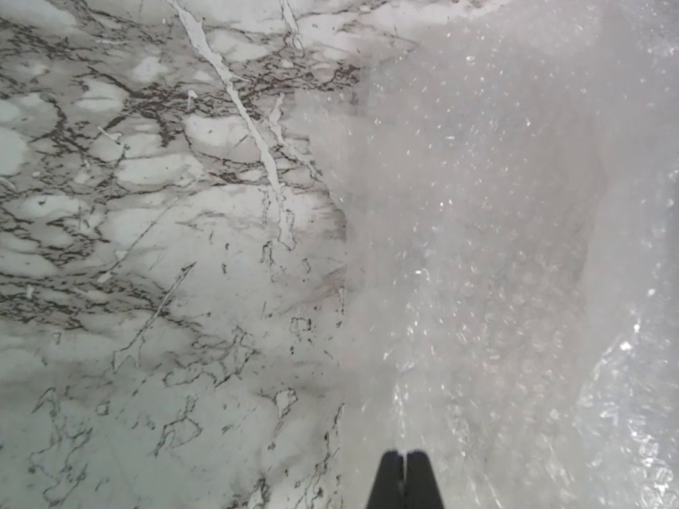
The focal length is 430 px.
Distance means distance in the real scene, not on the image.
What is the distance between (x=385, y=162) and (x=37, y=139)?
0.484 ft

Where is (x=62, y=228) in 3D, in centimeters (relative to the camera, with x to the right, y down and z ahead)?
(-10.7, -1.0, 18.6)

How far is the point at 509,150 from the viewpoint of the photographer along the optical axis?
0.225 m

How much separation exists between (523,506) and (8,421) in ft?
0.638

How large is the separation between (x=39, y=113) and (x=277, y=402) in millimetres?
150

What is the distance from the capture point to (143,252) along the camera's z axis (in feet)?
0.614

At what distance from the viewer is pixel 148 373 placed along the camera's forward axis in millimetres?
176

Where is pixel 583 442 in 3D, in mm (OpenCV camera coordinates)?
(111, 80, 189)

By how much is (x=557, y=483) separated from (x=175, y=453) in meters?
0.156

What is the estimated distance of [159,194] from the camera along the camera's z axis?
19.4 cm

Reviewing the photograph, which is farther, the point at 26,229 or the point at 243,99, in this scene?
the point at 243,99

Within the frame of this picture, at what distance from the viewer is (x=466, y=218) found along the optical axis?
21.0 cm

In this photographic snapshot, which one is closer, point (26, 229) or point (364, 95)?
point (26, 229)

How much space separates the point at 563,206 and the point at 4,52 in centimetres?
27.0

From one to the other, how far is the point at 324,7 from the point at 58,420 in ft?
0.694

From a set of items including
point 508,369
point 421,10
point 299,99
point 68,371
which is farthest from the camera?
point 421,10

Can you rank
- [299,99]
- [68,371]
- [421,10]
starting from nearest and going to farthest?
[68,371] < [299,99] < [421,10]

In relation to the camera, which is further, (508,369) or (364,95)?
(364,95)

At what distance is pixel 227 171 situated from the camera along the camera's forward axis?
201 mm

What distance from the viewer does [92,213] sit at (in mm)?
189

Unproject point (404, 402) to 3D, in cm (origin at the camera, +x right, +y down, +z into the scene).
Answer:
(2.9, 5.8, 18.4)

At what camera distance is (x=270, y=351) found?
183mm

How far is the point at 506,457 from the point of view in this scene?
0.600 feet
